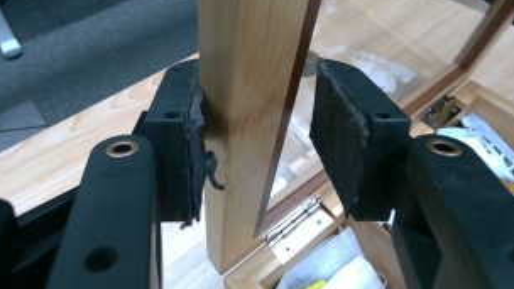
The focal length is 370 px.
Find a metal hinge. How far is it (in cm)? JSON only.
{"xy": [308, 220], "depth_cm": 19.5}
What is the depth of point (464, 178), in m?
0.06
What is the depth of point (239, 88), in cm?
8.4
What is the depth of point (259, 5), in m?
0.07
